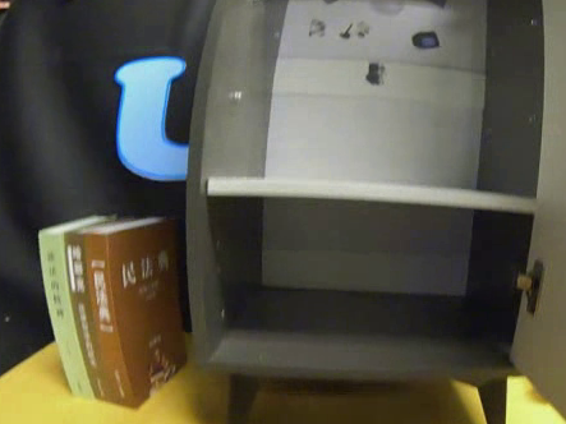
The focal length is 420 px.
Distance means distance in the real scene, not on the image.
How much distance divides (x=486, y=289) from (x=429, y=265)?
4.59 inches

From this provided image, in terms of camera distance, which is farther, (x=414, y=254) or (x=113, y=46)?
(x=113, y=46)

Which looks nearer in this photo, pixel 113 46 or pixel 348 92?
pixel 348 92

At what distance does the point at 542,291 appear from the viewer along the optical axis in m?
0.321

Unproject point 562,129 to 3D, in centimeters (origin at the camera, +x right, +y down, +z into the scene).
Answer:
(25.4, -10.3, 31.7)

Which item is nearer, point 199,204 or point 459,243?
point 199,204

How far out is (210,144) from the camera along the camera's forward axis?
419mm

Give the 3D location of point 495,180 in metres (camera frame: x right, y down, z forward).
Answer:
(0.302, -0.062, 0.537)

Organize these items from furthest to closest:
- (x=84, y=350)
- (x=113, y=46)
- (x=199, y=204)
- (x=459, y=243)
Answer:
1. (x=113, y=46)
2. (x=459, y=243)
3. (x=84, y=350)
4. (x=199, y=204)

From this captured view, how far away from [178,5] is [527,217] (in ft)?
2.874

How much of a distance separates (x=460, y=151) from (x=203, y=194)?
44.7 centimetres

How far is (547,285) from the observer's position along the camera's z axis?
1.026 ft

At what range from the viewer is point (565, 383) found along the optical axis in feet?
0.814

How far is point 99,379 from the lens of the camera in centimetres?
48.2

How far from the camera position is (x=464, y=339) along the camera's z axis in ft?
1.377

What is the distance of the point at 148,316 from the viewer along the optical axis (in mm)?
528

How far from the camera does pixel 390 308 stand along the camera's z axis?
1.744 feet

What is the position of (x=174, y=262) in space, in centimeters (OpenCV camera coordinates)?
(-16.4, 7.9, 59.4)

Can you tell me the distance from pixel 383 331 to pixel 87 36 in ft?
3.152

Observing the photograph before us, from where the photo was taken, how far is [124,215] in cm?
84.3

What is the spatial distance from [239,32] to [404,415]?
58.3 centimetres

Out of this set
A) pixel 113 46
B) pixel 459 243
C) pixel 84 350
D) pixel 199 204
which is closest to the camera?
pixel 199 204

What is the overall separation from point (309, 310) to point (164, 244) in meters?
0.232
